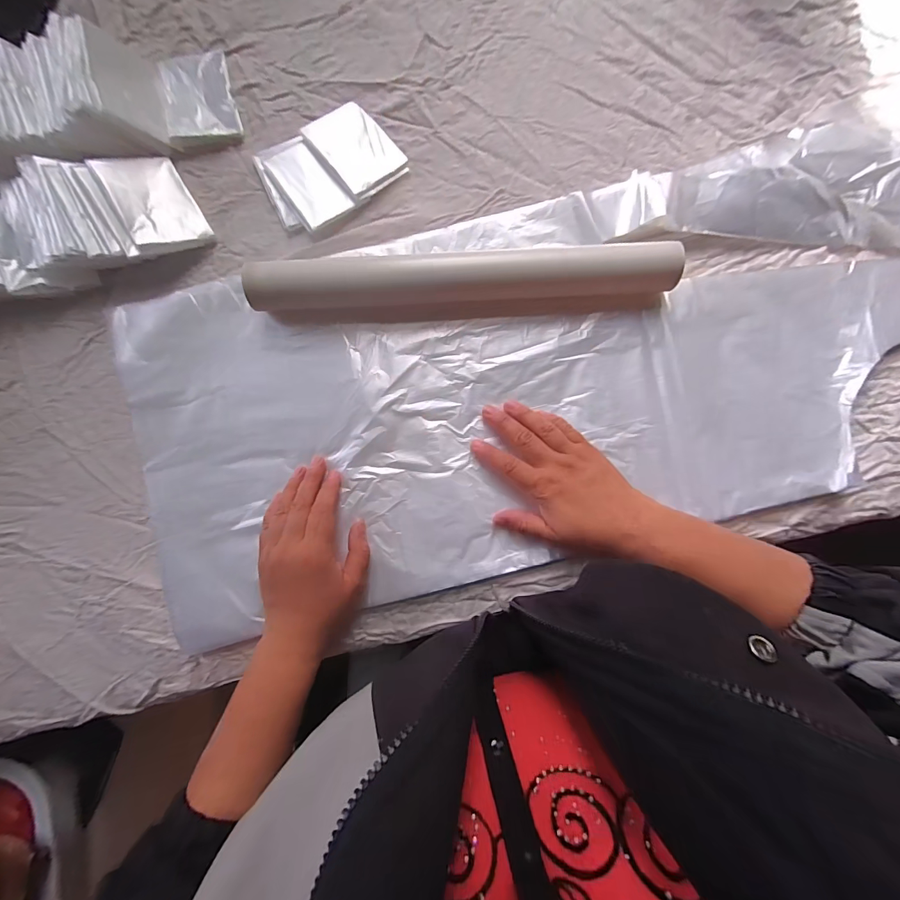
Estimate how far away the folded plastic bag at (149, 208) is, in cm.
35.5
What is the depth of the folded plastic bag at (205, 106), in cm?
37.4
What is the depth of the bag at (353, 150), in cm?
37.3
